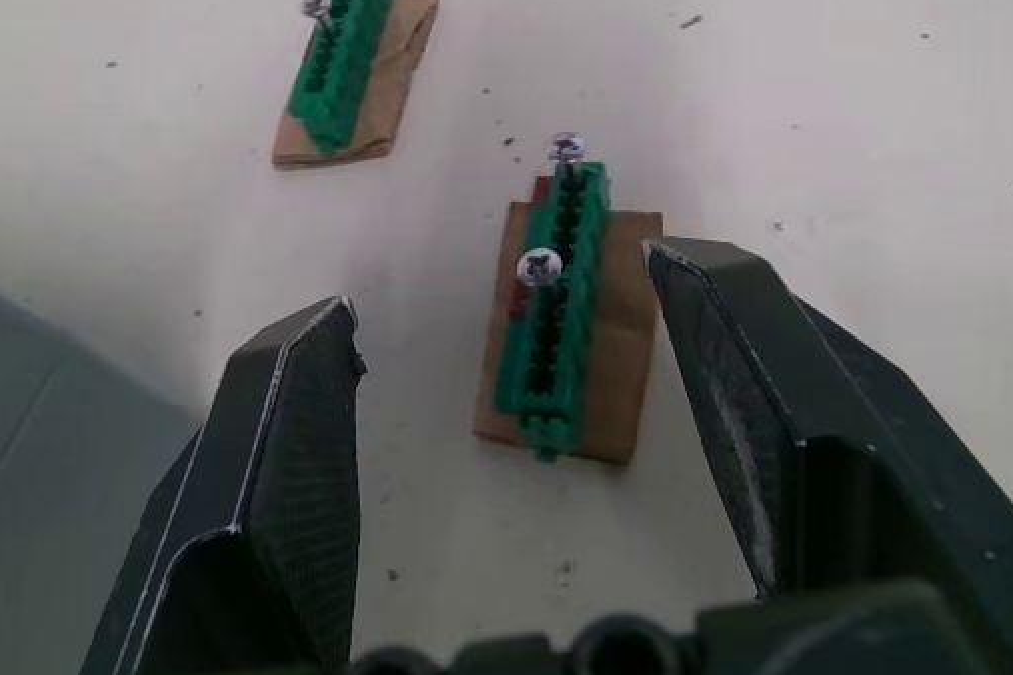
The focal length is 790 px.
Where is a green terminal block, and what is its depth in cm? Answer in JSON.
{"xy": [549, 319], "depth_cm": 11.7}
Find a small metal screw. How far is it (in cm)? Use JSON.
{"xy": [539, 265], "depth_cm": 11.5}
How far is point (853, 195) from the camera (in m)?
0.13
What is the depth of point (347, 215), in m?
0.15
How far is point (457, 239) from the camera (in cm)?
14.1
